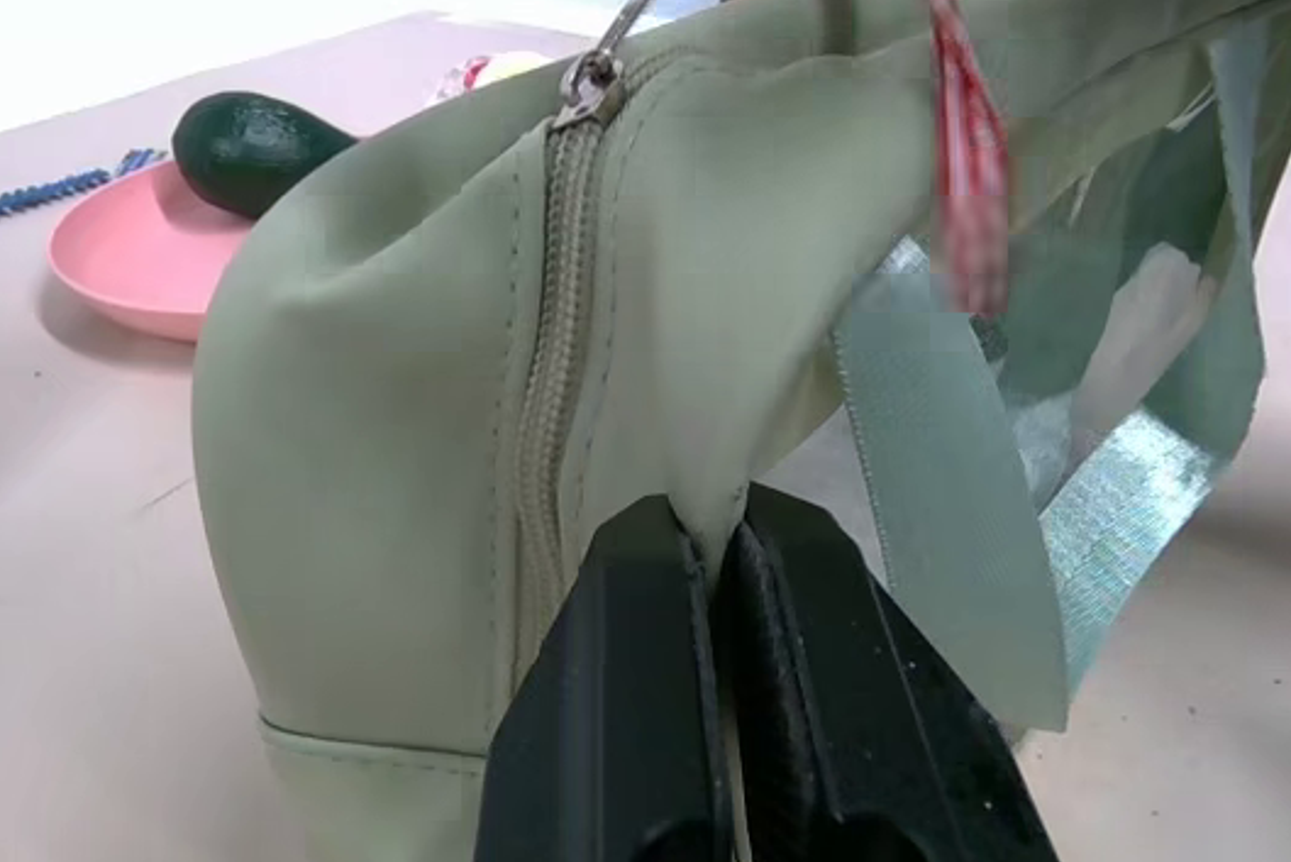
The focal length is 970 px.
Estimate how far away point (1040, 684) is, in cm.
14.1
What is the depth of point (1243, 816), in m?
0.209
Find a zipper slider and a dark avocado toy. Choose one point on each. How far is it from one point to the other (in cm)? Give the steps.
Zipper slider: at (589, 86), depth ~ 10.6 cm
Dark avocado toy: at (255, 142), depth ~ 42.9 cm
Gap across the image ~ 18.9 cm
Depth gap = 42.9 - 10.6 = 32.3 cm
Total distance = sqrt(gap across the image**2 + depth gap**2) = sqrt(18.9**2 + 32.3**2) = 37.4 cm
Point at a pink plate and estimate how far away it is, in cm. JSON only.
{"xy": [133, 255], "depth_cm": 42.7}
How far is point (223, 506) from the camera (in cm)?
12.9
